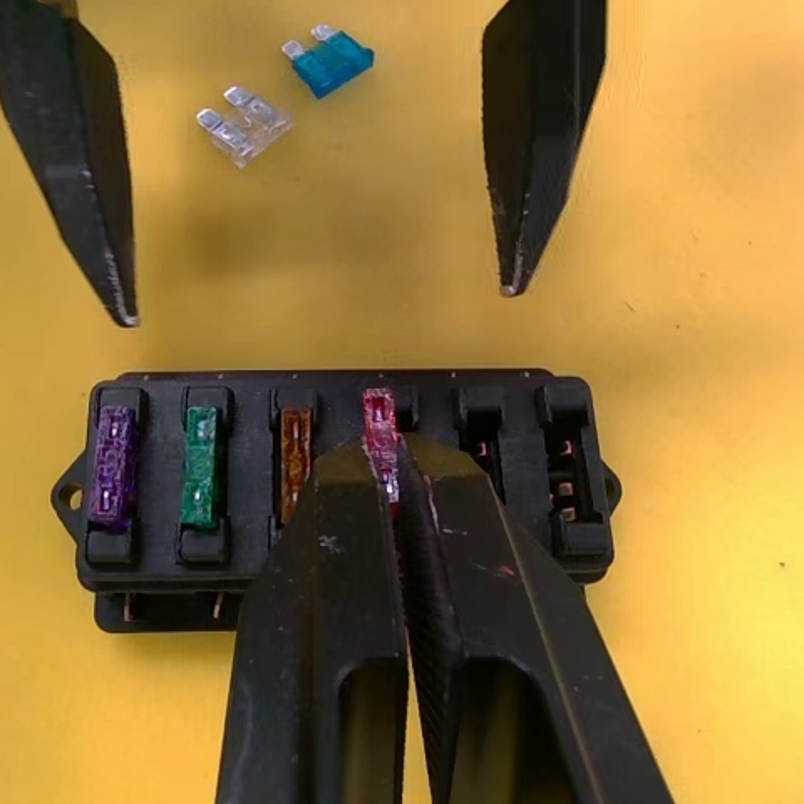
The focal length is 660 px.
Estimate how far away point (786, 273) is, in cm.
15.6
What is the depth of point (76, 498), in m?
0.13
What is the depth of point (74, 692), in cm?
12.5
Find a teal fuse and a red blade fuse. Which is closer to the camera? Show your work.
Teal fuse: pixel (337, 59), depth ≈ 16.7 cm
Red blade fuse: pixel (379, 406), depth ≈ 10.9 cm
Comparison: 10.9 < 16.7
Answer: red blade fuse
